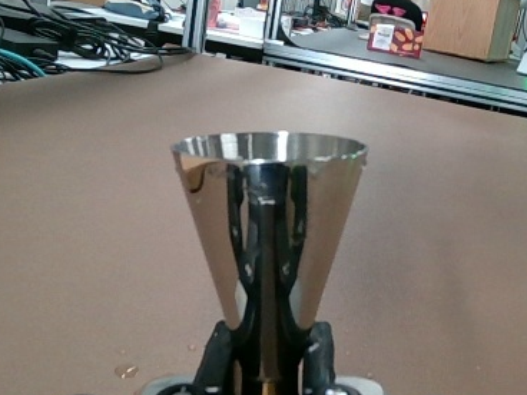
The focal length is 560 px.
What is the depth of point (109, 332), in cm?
26.3
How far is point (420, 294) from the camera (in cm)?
35.1
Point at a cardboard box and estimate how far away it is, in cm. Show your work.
Position in the image: (471, 20)
Endpoints: (429, 15), (514, 29)
Apparent span = √((514 − 429)² + (29 − 15)²) = 86 px
Physical span ≈ 41.4 cm
Depth = focal length × physical span / apparent span = 560 × 41.4 / 86 = 269.6 cm
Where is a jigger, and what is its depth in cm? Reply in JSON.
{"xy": [268, 195], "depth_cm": 11.2}
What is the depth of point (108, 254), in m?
0.334
